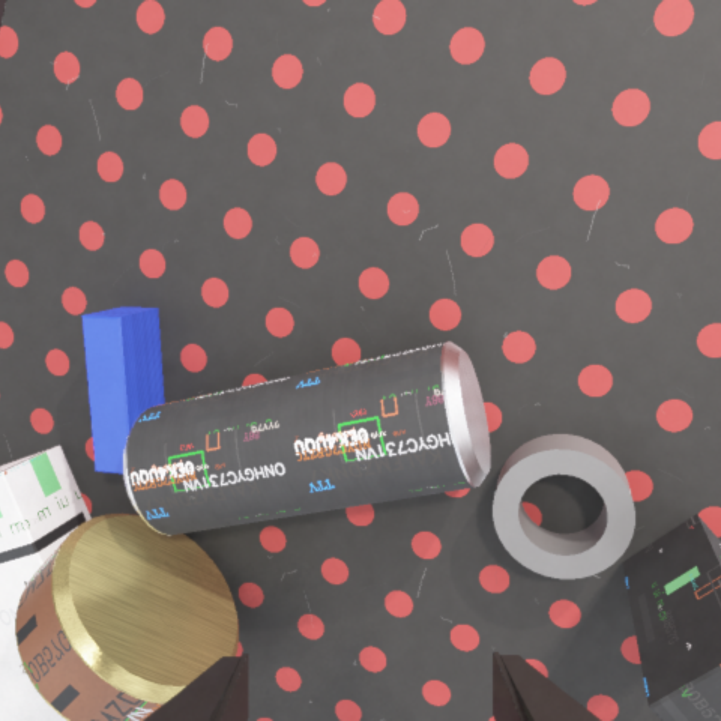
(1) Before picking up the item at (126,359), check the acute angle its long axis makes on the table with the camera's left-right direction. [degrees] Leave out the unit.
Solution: 90
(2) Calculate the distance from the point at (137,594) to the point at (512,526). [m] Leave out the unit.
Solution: 0.148
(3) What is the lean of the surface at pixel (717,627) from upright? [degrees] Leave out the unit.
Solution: 0
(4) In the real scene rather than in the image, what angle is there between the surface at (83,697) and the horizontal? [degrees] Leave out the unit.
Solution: 11
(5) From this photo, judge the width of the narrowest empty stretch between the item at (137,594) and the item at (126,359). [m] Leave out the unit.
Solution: 0.019
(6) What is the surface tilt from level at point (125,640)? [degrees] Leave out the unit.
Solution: 90
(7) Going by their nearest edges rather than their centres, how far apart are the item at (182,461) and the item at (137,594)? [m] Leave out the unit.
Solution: 0.017
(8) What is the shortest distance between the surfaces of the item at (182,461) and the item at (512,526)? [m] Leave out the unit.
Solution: 0.007
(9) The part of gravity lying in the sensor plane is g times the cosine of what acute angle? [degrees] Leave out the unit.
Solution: 71
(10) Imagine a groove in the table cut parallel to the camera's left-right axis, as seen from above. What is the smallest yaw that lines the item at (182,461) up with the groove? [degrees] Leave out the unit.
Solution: 15
